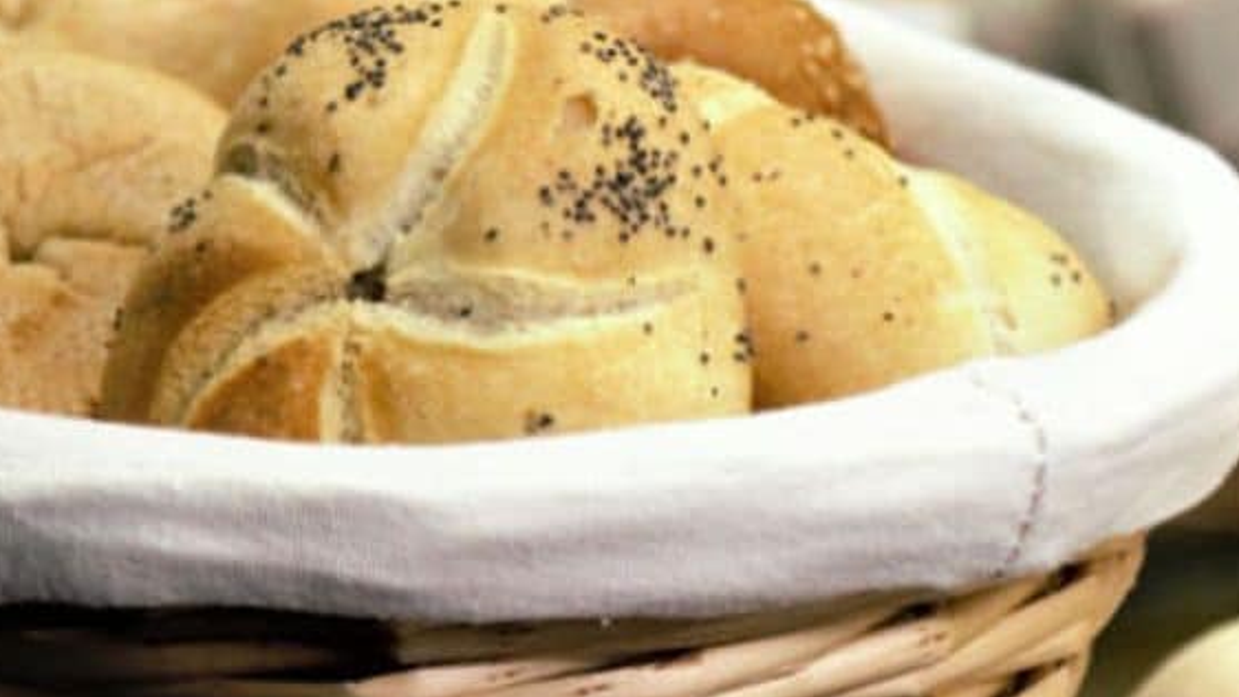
Q1. Let me know the depth of the spot at column 135, row 470.
[1] 709 millimeters
[2] 1249 millimeters
A1. 1

Q2. What is the Euclidean distance between the spot at column 135, row 470 and the kaiser roll near column 446, row 243?
[1] 89 millimeters
[2] 56 millimeters
[3] 142 millimeters
A2. 2

Q3. The kaiser roll near column 446, row 243 is less than 300 millimeters from camera, true?
[1] Yes
[2] No
A3. 2

Q4. Give me the depth of the spot at column 750, row 464.
[1] 337 millimeters
[2] 159 millimeters
[3] 1521 millimeters
[4] 716 millimeters
A4. 4

Q5. What's the camera depth reading for the spot at column 342, row 501?
[1] 489 millimeters
[2] 340 millimeters
[3] 703 millimeters
[4] 1012 millimeters
A5. 3

Q6. Camera distance of the spot at column 666, row 420?
[1] 735 millimeters
[2] 1215 millimeters
A6. 1

Q7. How far would I have to move to get from the spot at column 666, row 420 to the spot at column 342, row 501 in a straight line?
[1] 51 millimeters
[2] 91 millimeters
A7. 1

